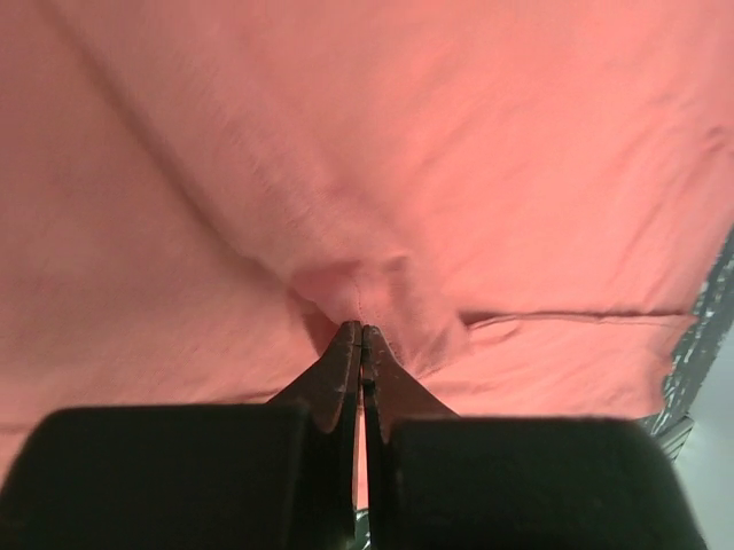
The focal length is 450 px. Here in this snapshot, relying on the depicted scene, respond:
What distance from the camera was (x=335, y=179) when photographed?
0.530 ft

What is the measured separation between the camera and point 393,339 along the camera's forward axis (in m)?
0.196

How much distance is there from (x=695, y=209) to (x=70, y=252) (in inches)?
16.86

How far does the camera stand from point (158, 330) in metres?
0.148

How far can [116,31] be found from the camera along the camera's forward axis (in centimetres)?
10.9

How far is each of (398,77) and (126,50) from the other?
0.290 ft

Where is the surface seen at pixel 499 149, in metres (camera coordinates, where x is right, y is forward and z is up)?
(0.060, 0.205, 0.060)

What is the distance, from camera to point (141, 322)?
0.472 feet

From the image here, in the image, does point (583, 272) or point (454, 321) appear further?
point (583, 272)

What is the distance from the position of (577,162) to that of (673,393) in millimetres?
462

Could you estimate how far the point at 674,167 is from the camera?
313 mm

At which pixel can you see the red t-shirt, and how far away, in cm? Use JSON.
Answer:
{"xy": [345, 281], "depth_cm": 17.2}

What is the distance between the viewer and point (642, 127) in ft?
0.880

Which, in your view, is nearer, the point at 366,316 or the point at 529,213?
the point at 366,316

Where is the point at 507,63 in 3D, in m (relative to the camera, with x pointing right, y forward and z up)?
(0.059, 0.188, 0.091)

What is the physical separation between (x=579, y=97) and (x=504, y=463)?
239mm

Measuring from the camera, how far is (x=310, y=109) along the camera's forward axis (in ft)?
0.482

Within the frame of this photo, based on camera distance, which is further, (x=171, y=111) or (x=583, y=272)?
(x=583, y=272)
